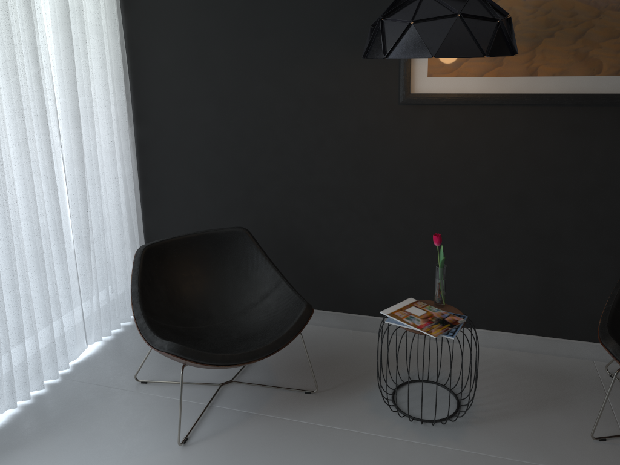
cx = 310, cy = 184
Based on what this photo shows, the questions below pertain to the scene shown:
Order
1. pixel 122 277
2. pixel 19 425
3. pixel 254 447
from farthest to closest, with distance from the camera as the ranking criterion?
pixel 122 277 > pixel 19 425 > pixel 254 447

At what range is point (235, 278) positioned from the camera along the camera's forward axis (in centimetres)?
283

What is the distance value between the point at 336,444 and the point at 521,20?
208 cm

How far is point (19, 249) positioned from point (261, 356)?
1.23 m

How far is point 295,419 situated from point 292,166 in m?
1.32

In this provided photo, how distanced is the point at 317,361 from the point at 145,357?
2.90 feet

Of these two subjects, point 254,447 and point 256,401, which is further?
point 256,401

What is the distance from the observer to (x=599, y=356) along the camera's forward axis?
2.79 m

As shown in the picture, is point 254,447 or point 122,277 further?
point 122,277

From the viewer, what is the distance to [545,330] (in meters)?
2.85

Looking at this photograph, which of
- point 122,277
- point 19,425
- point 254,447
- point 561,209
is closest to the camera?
point 254,447

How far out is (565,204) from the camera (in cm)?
267

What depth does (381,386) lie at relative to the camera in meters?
2.43

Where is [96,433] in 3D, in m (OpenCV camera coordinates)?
(-0.93, 1.08, 2.33)

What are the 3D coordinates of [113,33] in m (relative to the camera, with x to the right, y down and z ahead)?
(-1.10, -0.85, 3.00)

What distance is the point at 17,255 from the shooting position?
2475 mm

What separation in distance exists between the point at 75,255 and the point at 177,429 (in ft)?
3.54

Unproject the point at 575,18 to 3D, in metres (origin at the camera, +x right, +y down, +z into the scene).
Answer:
(1.22, -0.77, 2.46)

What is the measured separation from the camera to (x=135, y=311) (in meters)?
2.42

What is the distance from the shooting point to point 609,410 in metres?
2.41

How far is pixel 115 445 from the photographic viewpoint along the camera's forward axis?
2260mm

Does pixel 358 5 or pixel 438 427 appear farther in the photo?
pixel 358 5

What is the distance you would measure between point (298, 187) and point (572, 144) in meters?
1.43
